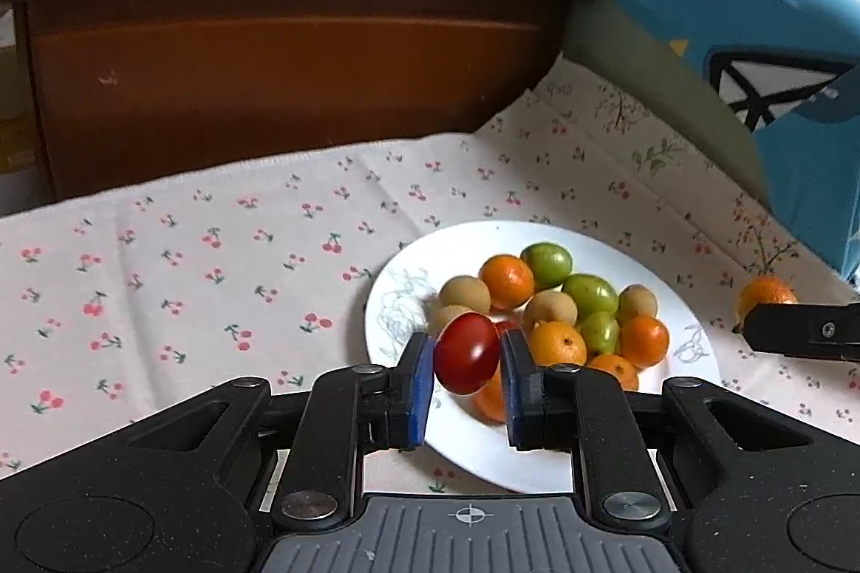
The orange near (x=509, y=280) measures 2.7cm across.
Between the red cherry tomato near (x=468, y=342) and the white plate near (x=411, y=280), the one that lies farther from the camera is the white plate.
